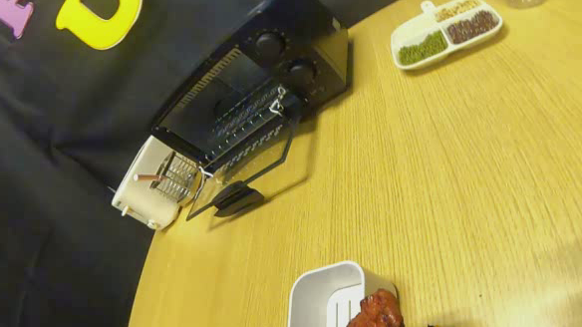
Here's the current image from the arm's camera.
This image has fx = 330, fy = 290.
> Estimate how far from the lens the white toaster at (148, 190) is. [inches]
27.1 in
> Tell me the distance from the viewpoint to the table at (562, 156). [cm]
15.8 cm
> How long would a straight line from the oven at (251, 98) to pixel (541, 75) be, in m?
0.480 m
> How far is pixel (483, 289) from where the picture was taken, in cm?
15.1 cm
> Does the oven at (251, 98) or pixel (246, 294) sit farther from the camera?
the oven at (251, 98)
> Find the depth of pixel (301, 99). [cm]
45.7 cm
